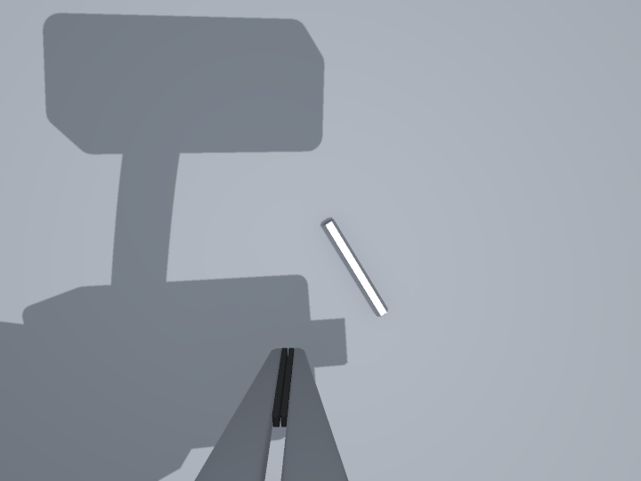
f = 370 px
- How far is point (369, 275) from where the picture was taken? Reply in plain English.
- Approximately 13.7 centimetres.
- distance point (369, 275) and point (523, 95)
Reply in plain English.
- That's roughly 8.7 centimetres.
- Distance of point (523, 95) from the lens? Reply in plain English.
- 13.7 centimetres from the camera.
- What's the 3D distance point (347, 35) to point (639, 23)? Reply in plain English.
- Roughly 11.3 centimetres.
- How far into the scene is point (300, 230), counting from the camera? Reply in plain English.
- The depth is 13.2 centimetres.
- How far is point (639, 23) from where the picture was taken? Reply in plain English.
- 14.0 centimetres, roughly.
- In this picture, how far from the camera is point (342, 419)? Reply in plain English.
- Depth: 14.2 centimetres.
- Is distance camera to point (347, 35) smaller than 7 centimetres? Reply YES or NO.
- NO.
